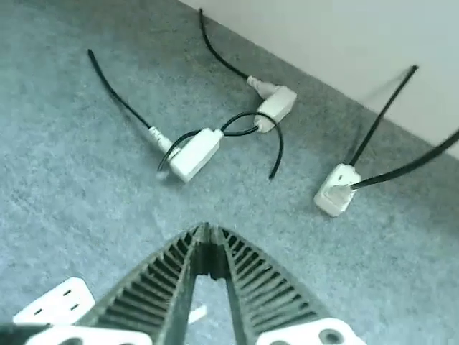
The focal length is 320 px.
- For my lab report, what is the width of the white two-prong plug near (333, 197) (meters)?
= 0.031
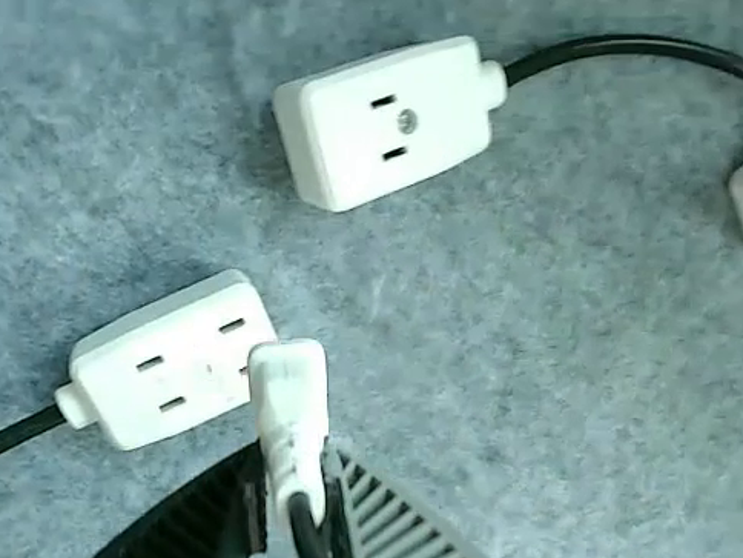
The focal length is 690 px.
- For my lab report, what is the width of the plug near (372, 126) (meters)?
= 0.030
